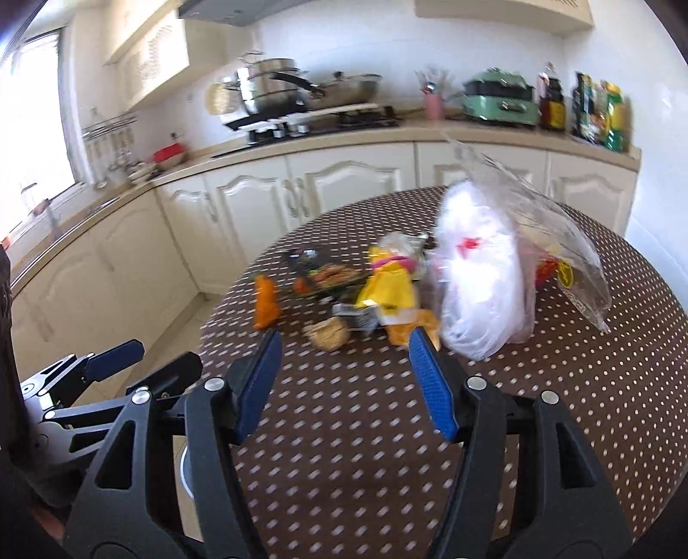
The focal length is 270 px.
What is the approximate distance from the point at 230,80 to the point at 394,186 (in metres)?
1.236

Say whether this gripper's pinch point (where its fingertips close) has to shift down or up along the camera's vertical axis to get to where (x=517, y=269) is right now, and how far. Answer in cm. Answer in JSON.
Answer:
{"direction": "up", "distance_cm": 3.4}

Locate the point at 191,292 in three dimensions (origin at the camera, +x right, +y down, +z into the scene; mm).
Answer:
(-892, 156, 1347)

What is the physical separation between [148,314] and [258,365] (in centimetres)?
136.9

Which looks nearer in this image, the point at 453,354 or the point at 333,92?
the point at 453,354

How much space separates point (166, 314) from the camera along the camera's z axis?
45.57 inches

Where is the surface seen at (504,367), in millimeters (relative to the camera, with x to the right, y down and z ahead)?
(108, 71, 149)

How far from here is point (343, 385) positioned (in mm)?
164

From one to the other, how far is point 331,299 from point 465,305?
0.121 metres

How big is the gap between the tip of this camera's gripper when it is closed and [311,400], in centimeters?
6.4

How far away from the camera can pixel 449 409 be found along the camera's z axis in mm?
66

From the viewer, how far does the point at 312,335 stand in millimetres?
189

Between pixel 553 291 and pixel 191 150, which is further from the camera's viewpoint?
pixel 191 150

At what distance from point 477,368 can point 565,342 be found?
8.3 centimetres

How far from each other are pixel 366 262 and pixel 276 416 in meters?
0.183

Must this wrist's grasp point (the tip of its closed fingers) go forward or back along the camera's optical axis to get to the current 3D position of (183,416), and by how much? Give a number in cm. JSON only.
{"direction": "back", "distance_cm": 6.9}

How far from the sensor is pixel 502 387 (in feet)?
0.448

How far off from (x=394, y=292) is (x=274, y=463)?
0.459 ft

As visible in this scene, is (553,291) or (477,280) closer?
(477,280)

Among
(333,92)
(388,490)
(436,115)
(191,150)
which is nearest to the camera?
(388,490)

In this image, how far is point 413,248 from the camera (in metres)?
0.223

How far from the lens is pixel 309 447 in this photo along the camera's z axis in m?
0.127

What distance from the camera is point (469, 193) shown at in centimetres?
14.6

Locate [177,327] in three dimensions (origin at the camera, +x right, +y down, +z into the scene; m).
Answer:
(-0.933, 0.347, 1.224)

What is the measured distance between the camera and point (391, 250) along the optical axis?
22.1 cm

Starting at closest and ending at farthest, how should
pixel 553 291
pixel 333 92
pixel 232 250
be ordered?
pixel 553 291 < pixel 333 92 < pixel 232 250

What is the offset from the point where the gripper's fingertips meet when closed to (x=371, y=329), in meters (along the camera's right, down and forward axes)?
(0.018, 0.012, 0.067)
